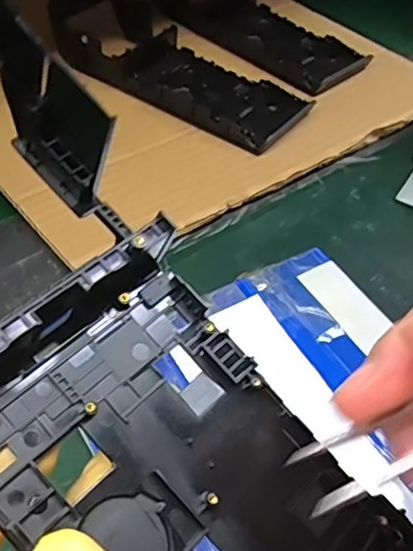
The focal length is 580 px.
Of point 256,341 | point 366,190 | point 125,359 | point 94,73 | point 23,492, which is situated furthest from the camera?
point 94,73

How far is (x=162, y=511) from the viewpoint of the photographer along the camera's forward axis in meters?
0.134

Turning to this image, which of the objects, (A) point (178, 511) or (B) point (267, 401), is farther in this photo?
(B) point (267, 401)

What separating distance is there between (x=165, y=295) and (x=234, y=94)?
34.8 cm

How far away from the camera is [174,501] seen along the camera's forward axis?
0.447 feet

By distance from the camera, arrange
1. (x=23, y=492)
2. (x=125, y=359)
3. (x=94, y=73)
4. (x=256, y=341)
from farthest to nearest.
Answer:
(x=94, y=73) > (x=256, y=341) > (x=125, y=359) > (x=23, y=492)

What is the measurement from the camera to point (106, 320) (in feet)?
0.494

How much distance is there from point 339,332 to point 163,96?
23.8 centimetres

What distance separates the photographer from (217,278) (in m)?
0.358

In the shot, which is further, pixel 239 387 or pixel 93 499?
pixel 239 387

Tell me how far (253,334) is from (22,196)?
174mm

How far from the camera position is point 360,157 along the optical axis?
465 mm

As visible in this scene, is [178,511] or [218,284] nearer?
[178,511]

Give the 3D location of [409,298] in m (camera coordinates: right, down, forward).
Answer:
(0.130, 0.016, 0.379)

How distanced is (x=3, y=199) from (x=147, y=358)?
10.95 inches

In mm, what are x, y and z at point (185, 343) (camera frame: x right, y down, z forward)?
(-6, 19, 157)

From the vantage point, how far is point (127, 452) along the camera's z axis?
0.451 feet

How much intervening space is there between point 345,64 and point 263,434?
0.456 metres

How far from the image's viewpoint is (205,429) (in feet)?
0.483

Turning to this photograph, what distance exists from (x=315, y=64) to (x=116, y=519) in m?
0.479

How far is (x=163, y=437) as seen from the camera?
14.2 centimetres

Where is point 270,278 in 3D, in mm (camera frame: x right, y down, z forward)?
(39, 2, 361)

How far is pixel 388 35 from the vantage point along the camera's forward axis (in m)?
0.811
